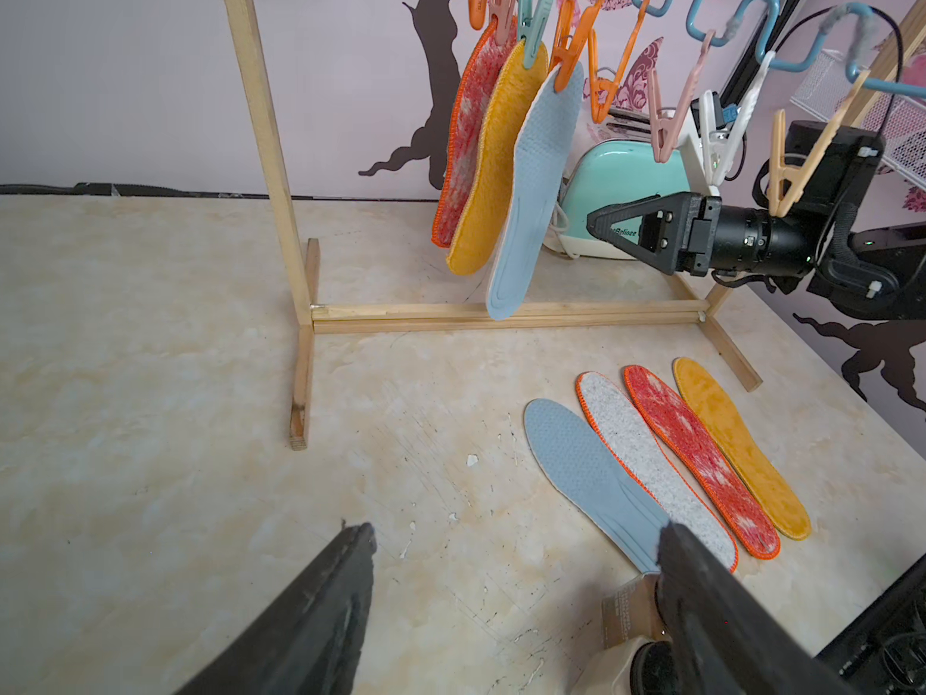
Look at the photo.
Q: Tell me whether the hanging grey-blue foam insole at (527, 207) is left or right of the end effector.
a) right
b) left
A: a
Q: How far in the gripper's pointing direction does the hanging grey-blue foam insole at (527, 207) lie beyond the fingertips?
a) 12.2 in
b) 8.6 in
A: a
